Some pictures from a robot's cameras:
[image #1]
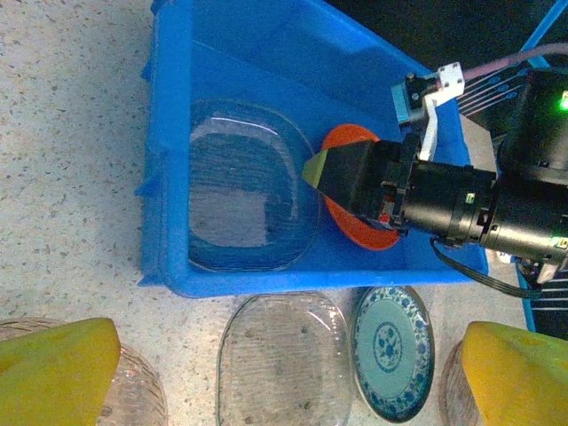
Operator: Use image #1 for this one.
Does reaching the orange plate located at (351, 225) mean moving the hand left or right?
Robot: The orange plate located at (351, 225) is positioned to the gripper's right.
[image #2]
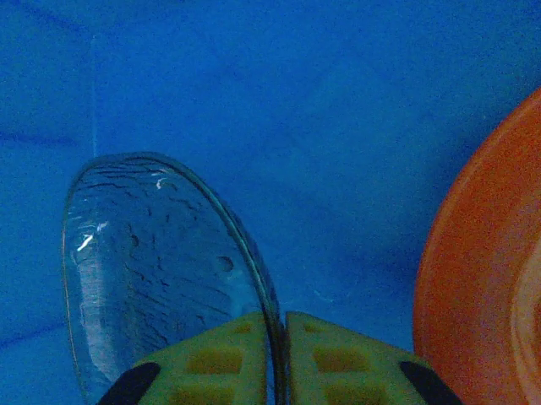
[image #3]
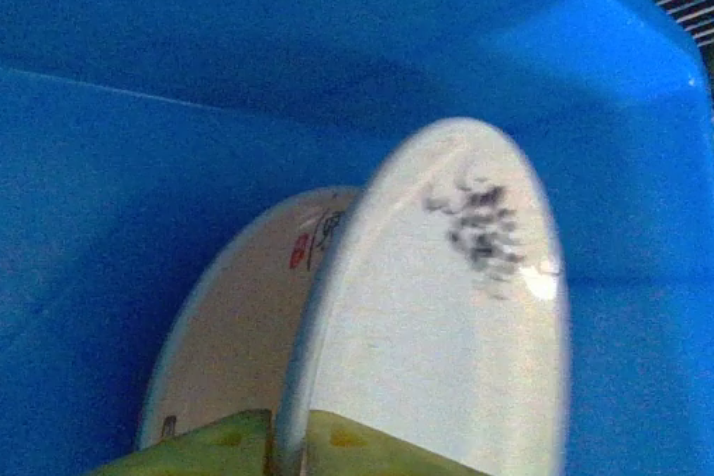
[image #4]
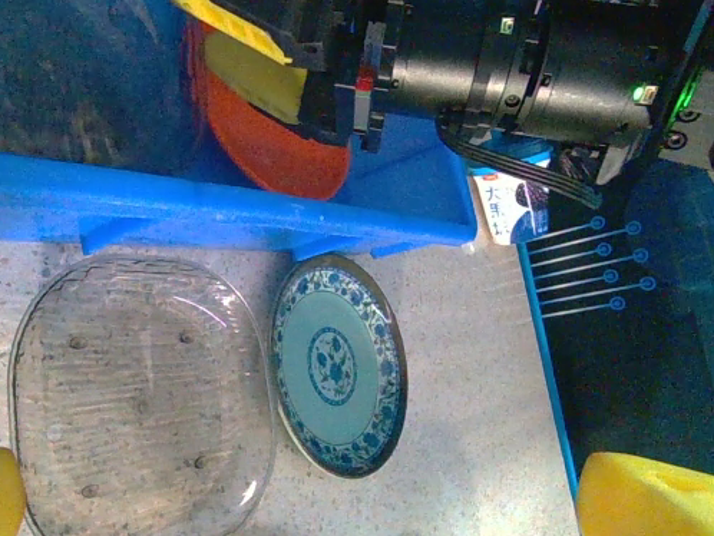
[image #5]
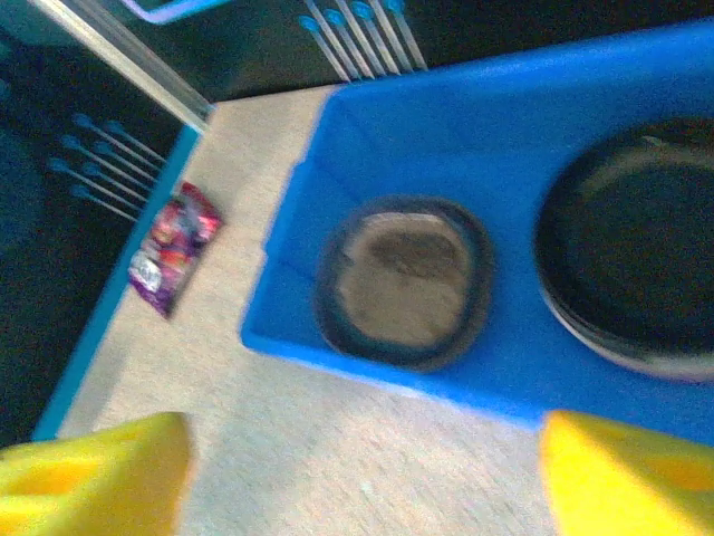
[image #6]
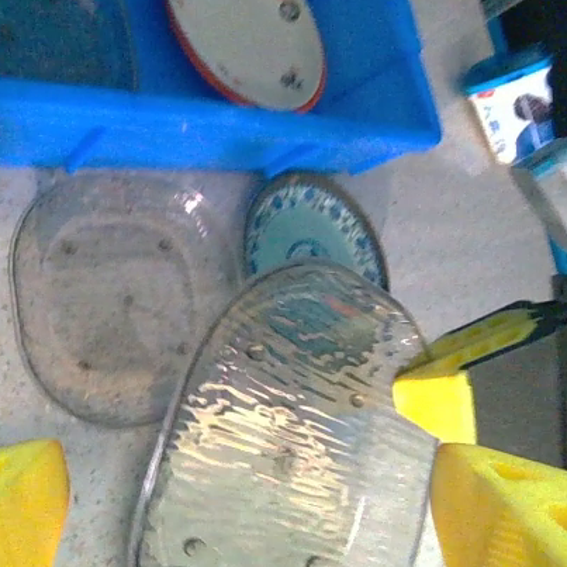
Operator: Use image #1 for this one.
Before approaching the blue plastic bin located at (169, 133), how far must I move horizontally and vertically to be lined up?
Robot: Aiming the tool tip at the blue plastic bin located at (169, 133) without moving forward requires 6.4 cm to the left and 2.7 cm up.
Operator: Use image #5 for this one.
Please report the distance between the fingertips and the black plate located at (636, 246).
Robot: The straight-line distance between the gripper tips and the black plate located at (636, 246) is 25.9 cm.
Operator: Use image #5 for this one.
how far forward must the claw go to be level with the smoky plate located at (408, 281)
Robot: Measured along the approach axis, the fingertips are short of the smoky plate located at (408, 281) by 26.2 cm.
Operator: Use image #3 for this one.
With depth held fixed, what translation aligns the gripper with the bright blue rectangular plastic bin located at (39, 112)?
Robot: Pointing the fingers straight at the bright blue rectangular plastic bin located at (39, 112) calls for a shift of 5.8 cm to the left and 4.1 cm up.
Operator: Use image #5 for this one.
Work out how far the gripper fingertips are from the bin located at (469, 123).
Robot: The distance from the fingertips to the bin located at (469, 123) is 32.6 cm.
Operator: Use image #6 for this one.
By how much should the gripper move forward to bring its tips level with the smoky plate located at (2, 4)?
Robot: Counting only the direction the gripper points, the smoky plate located at (2, 4) is ahead of the jaw tips by 27.3 cm.
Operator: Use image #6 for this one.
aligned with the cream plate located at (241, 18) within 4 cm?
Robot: Nope.
